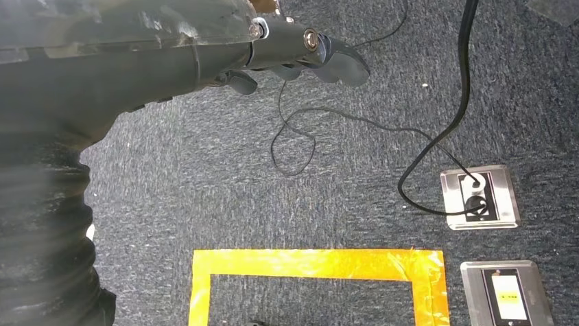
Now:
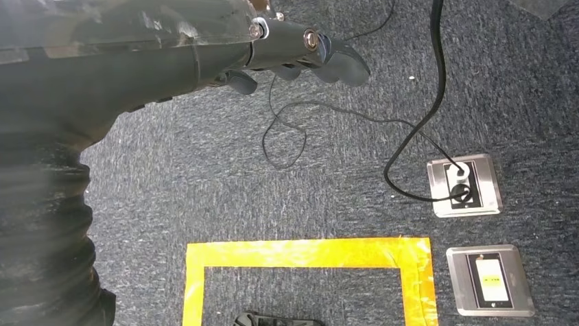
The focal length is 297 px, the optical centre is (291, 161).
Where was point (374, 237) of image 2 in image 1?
[385, 249]
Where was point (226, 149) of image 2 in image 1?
[234, 155]
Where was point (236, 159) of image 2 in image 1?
[244, 165]
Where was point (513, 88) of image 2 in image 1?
[532, 97]
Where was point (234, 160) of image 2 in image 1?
[242, 167]
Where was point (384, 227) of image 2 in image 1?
[395, 238]
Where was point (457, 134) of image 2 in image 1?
[473, 143]
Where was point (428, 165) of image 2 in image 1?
[441, 175]
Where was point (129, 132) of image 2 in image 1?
[137, 136]
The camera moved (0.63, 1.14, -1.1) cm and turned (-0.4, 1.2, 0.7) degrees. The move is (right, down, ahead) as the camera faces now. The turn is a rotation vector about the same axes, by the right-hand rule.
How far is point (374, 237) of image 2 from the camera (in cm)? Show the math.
In image 1: (385, 249)
Lens distortion: small
Without the rotation = (385, 249) rotated by (0.4, -1.2, -0.7) degrees = (379, 245)
Parallax in y = 245 - 237 = 8 px, too small to triangulate
Depth ~ 57.1 cm
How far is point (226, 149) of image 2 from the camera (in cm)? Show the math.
In image 1: (234, 155)
Lens distortion: small
Without the rotation = (234, 155) rotated by (0.4, -1.2, -0.7) degrees = (227, 154)
Parallax in y = 154 - 149 = 5 px, too small to triangulate
Depth ~ 75.6 cm
